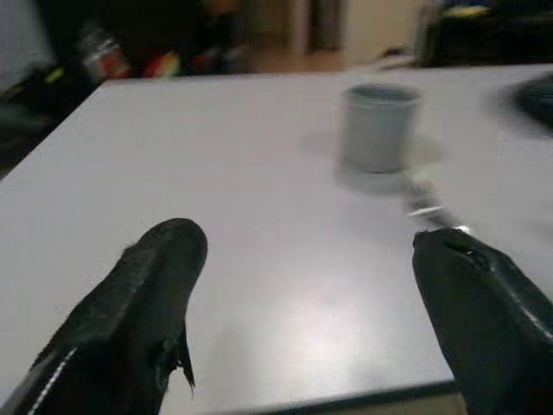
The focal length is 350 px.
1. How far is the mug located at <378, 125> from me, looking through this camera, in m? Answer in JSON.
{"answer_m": 0.362}
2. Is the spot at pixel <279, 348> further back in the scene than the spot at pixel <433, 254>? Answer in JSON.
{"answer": true}
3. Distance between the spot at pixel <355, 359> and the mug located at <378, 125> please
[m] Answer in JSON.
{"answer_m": 0.236}
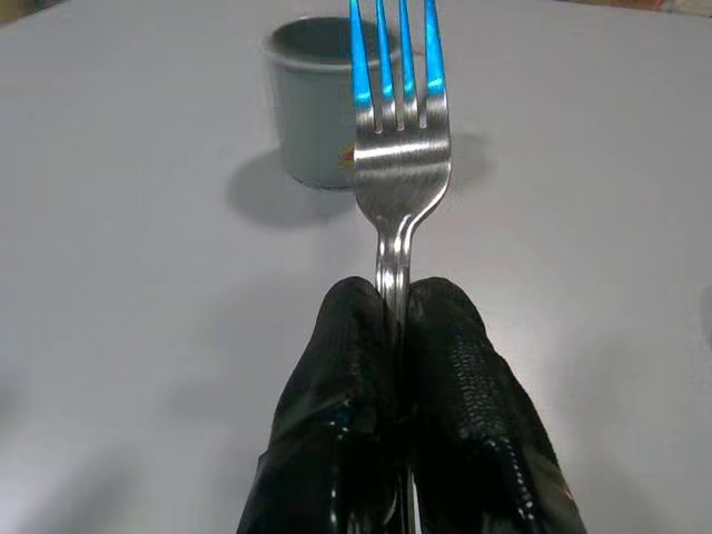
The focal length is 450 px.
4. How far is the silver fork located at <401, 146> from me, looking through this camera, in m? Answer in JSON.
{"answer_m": 0.117}
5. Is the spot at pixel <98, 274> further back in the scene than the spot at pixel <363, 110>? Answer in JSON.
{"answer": true}
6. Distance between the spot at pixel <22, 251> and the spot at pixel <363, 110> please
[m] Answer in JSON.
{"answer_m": 0.229}
